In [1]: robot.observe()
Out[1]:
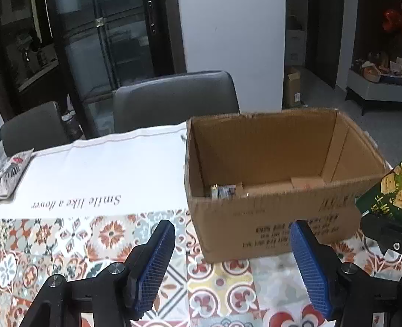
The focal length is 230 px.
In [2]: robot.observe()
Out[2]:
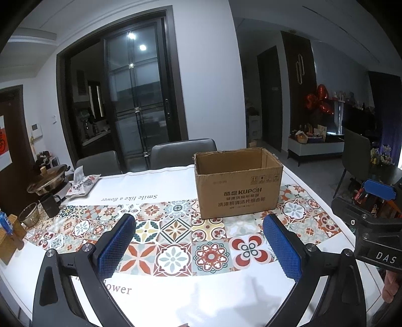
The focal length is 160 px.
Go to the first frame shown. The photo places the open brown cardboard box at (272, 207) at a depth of 21.0 cm.
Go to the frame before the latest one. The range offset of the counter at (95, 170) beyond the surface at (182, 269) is 21.1 cm.
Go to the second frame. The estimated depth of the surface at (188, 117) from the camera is 141.9 cm.
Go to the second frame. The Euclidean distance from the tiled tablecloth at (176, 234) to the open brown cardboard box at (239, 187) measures 21.0 cm.
